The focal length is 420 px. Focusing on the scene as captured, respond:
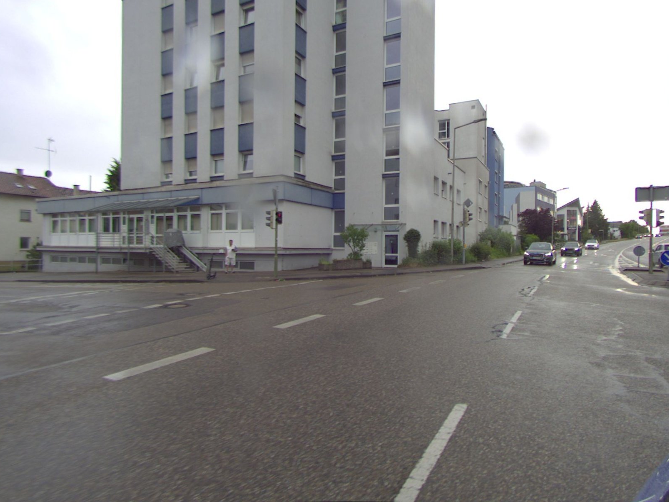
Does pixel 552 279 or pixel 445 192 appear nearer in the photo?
pixel 552 279

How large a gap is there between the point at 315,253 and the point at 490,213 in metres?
32.9

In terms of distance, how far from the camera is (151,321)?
7961mm

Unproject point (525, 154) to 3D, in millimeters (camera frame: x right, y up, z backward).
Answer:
(24711, 12019, -52645)

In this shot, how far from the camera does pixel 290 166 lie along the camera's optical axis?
76.4 ft

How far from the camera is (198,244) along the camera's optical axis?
26212mm

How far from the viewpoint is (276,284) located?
15632 millimetres

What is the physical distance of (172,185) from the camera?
2687cm

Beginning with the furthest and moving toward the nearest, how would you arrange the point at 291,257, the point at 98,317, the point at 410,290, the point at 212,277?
the point at 291,257 > the point at 212,277 > the point at 410,290 > the point at 98,317

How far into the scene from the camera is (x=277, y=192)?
1950 cm

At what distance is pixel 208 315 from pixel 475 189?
36.7 metres

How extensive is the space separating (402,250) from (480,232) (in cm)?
2020

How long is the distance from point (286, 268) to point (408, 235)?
7.13 metres

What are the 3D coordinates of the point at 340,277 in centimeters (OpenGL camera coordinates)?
(29, -114, -1835)

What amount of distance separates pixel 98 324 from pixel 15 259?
46.8m

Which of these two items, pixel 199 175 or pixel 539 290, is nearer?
pixel 539 290

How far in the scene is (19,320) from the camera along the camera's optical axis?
8.84m

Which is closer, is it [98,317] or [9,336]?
[9,336]

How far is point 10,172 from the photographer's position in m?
47.6

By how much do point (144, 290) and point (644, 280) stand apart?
18676 mm

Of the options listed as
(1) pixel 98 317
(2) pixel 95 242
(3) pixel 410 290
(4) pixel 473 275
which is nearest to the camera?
(1) pixel 98 317

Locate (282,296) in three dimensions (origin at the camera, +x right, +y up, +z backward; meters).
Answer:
(-1.38, -1.16, -11.14)

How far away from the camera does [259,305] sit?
955 centimetres
